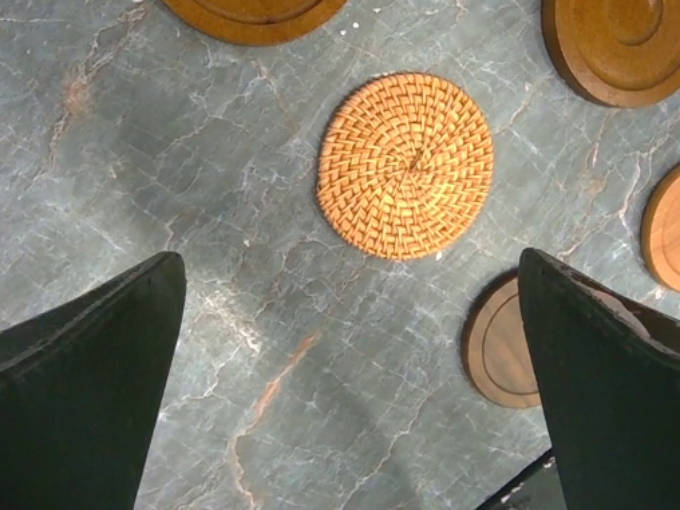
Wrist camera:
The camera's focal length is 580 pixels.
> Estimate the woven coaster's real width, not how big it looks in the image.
9.5 cm
